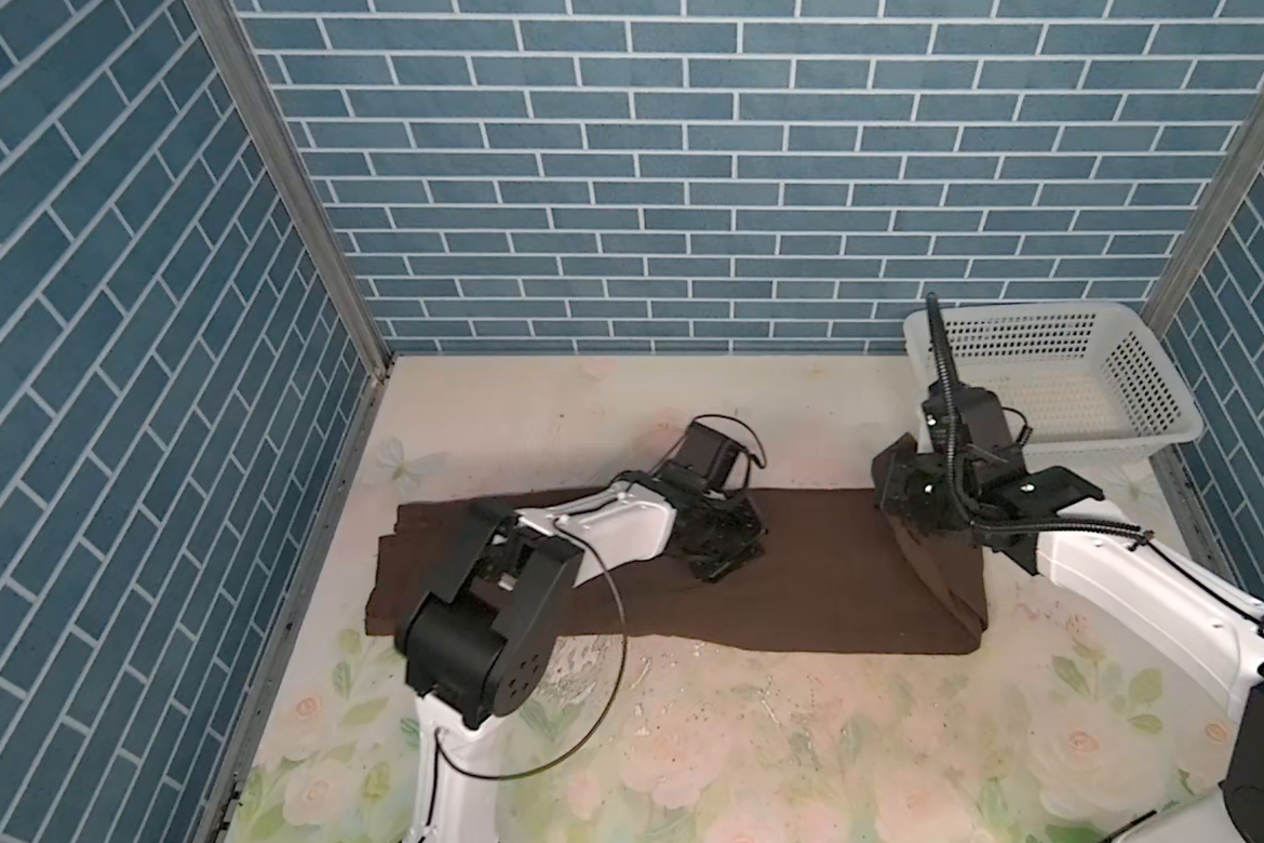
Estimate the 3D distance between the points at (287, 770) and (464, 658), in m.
0.479
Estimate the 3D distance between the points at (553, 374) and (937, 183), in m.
0.616
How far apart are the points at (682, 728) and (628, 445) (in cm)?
41.6
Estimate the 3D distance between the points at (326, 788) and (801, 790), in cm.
49.8
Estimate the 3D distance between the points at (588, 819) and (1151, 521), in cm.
79.7
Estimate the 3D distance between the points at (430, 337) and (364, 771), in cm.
65.5
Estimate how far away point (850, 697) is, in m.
0.899
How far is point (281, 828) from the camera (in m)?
0.810
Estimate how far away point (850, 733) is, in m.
0.872
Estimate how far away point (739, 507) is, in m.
0.890
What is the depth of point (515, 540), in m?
0.581
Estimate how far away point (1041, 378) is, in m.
1.214
